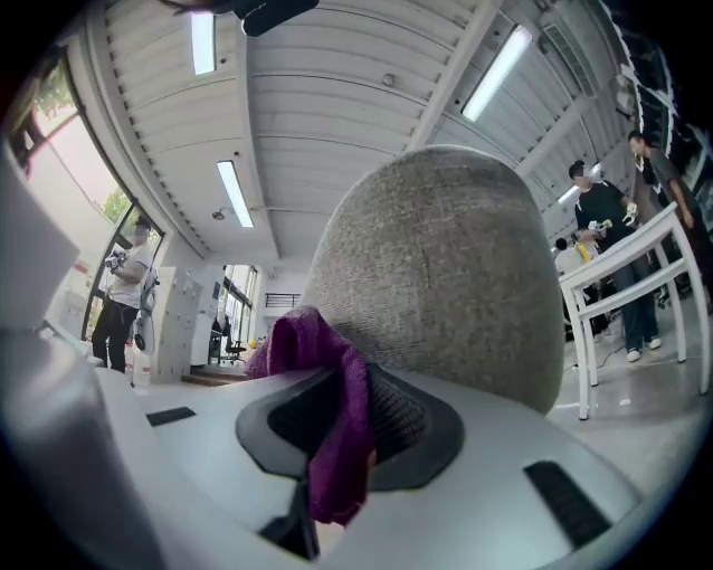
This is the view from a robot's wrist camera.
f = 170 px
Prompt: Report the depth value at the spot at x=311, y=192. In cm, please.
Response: Its depth is about 248.8 centimeters.

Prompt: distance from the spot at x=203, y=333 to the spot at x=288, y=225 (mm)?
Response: Just about 2986 millimeters.

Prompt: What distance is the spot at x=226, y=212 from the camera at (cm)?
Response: Roughly 252.0 centimeters from the viewpoint.

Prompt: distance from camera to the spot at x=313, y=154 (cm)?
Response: Estimated at 189.0 centimeters.

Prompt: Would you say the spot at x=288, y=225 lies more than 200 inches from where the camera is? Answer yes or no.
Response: no

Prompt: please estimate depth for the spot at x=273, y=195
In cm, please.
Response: That's 241.6 centimeters.

